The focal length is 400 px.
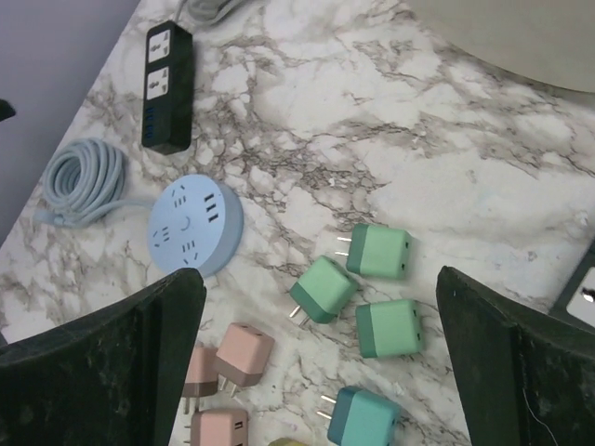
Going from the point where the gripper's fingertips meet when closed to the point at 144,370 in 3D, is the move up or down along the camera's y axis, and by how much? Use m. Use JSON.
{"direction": "down", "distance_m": 0.018}

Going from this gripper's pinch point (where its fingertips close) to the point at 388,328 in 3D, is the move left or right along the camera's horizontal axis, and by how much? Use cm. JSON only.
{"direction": "right", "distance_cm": 6.1}

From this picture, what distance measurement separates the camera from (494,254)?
299 mm

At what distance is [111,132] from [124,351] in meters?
0.56

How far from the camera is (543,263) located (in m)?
0.28

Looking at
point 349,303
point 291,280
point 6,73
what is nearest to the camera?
point 349,303

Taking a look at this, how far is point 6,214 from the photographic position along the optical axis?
0.67 metres

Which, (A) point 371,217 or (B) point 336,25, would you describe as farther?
(B) point 336,25

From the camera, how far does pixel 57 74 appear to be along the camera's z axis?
0.63m

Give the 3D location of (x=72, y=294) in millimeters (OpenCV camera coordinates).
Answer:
(-286, 91, 539)

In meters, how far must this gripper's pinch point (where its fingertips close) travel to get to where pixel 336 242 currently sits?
0.22

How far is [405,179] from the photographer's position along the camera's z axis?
350mm

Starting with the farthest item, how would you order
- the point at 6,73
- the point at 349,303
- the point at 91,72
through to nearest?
1. the point at 91,72
2. the point at 6,73
3. the point at 349,303

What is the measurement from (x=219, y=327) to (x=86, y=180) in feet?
0.85

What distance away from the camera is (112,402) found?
0.09m

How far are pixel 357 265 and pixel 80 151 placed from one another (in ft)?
1.31

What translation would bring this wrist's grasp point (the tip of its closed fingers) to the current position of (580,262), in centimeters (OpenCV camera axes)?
(17.6, 0.6, 9.6)

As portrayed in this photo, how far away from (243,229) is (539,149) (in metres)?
0.28

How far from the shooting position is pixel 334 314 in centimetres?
33.9

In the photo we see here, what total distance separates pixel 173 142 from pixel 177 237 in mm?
122

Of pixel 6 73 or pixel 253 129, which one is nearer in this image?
pixel 253 129

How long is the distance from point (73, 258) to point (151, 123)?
21.5 centimetres

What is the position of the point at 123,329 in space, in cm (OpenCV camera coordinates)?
(-4.0, 2.5, 9.7)

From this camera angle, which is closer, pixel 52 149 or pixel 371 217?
pixel 371 217

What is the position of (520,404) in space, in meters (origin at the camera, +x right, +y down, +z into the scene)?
(0.046, 0.038, 0.079)

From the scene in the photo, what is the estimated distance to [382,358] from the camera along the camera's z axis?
1.061ft

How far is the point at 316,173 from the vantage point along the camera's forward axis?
39.9 centimetres
